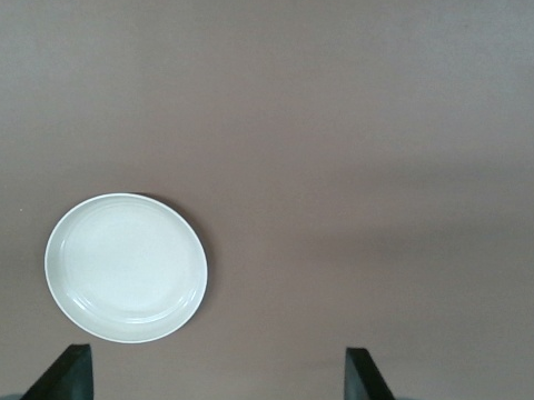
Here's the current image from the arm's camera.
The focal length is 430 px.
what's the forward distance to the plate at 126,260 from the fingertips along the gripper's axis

About 381 mm along the axis.

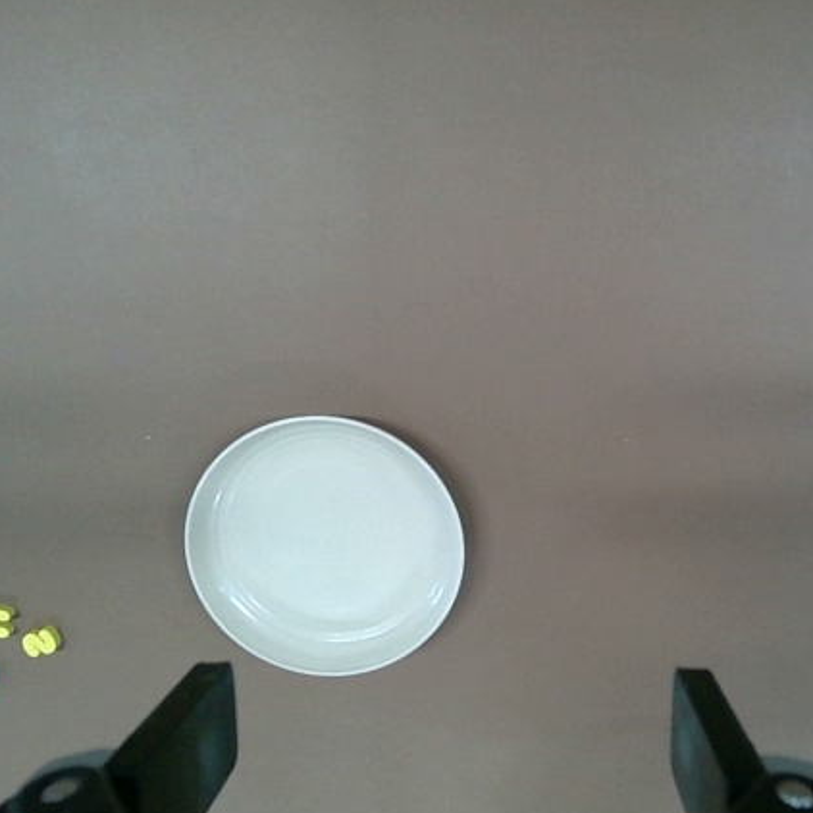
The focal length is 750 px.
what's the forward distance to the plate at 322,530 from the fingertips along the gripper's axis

About 382 mm along the axis.

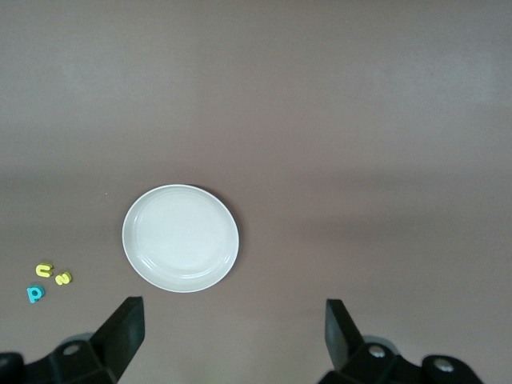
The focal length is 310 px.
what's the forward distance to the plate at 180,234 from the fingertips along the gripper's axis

About 382 mm along the axis.

